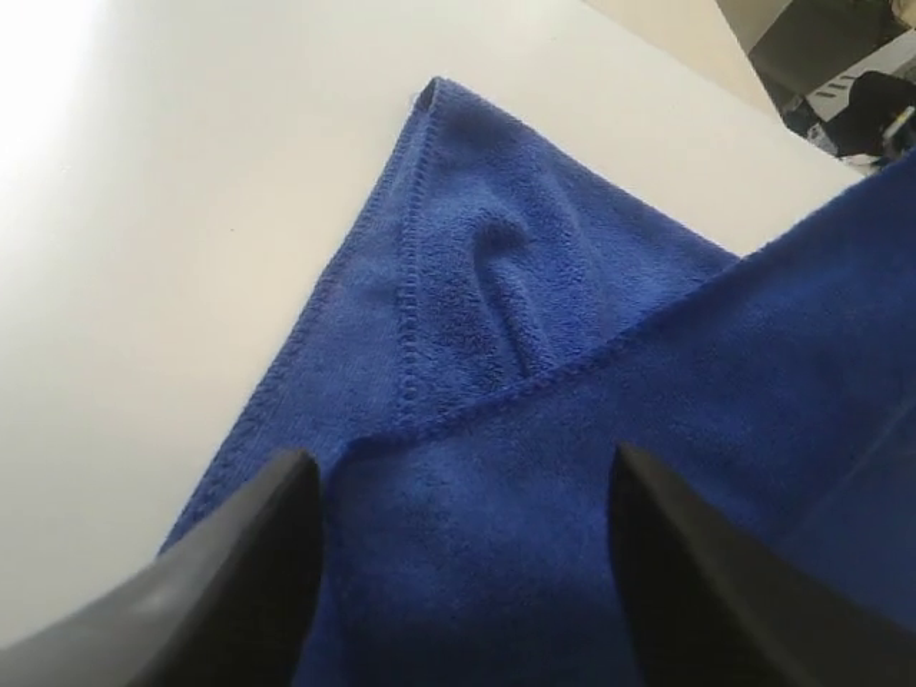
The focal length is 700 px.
Query: Does the ray from the fingers go within 5 cm of the blue towel seen at (510, 321)? Write 1 for yes and 0 for no.
Result: 1
Query: Is the blue towel seen at (510, 321) still farther away than 20 cm along the line the tool tip is pointing? Write 1 for yes and 0 for no.
Result: 0
